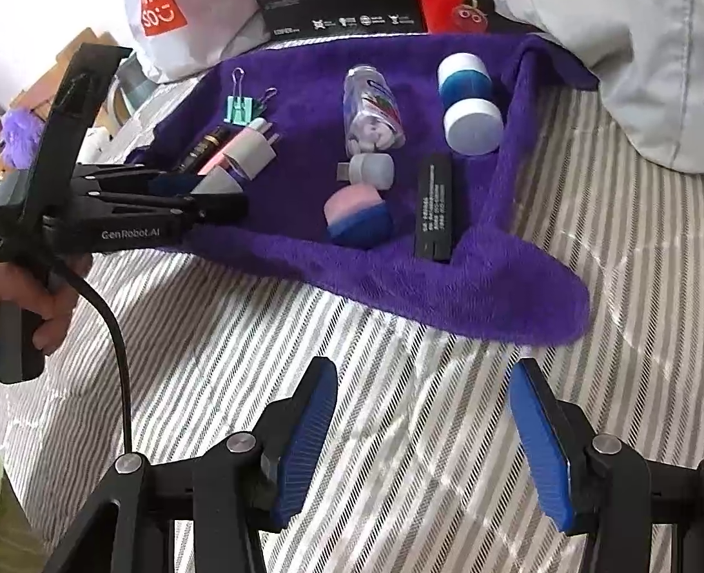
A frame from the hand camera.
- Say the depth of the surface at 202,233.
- approximately 9.1 inches
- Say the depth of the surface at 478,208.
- approximately 8.3 inches
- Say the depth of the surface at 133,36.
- approximately 17.9 inches
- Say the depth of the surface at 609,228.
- approximately 7.2 inches
